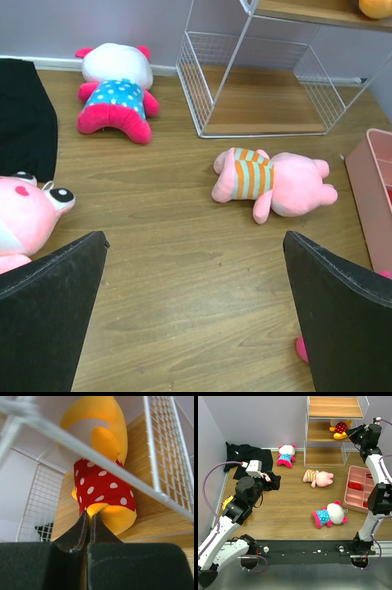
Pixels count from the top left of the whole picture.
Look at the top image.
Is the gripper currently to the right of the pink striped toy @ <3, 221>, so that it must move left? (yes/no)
yes
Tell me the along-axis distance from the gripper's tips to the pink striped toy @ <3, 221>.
Approximately 11.8 centimetres.
